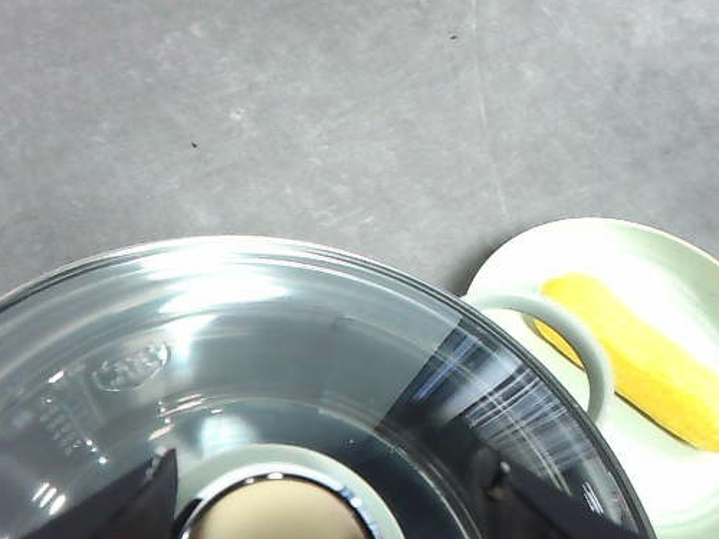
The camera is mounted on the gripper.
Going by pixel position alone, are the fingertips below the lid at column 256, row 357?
Yes.
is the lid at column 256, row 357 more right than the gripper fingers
no
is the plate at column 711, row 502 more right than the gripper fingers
yes
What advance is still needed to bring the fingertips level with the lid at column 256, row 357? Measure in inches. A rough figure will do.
4 in from the fingertips.
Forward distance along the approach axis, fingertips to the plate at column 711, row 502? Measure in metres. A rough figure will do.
That'd be 0.19 m.
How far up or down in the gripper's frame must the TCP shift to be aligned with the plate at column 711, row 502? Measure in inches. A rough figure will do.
You'd move 5 in down.
